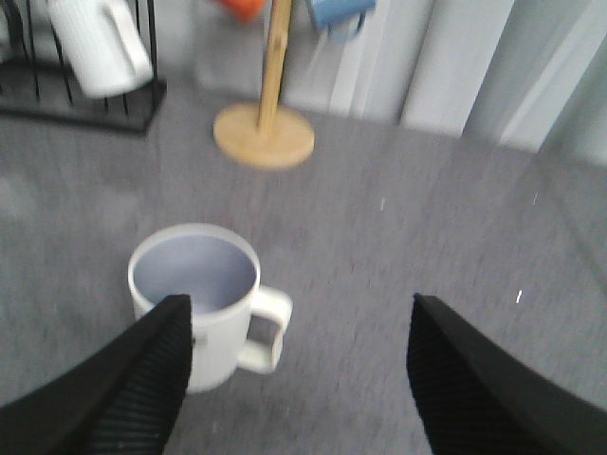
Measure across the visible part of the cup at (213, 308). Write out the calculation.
True size ≈ 13.6 cm
Endpoints: (160, 231), (258, 373)
Size in pixels = sqrt((258 - 160)^2 + (373 - 231)^2) = 173 px
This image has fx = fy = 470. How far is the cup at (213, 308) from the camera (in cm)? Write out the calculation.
Distance from the camera = focal length * true size / size in pixels = 470 * 13.6 / 173 = 36.9 cm
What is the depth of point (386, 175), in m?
0.593
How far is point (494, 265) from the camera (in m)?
0.502
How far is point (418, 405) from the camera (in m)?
0.110
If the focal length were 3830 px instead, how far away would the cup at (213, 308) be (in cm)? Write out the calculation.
Distance from the camera = focal length * true size / size in pixels = 3830 * 13.6 / 173 = 301.1 cm
